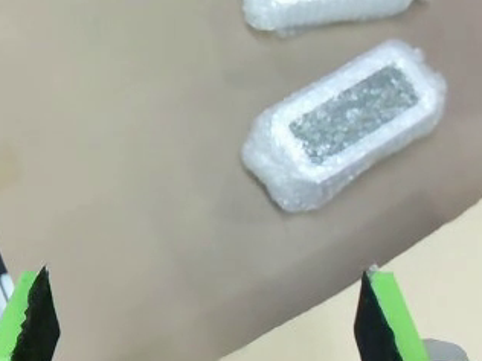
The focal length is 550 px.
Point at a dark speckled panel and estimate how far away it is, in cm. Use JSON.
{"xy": [350, 124], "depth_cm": 42.1}
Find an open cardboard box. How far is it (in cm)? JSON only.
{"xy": [479, 313], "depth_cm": 30.4}
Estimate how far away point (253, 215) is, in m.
0.457
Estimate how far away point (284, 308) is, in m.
0.428
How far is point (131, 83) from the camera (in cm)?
50.8
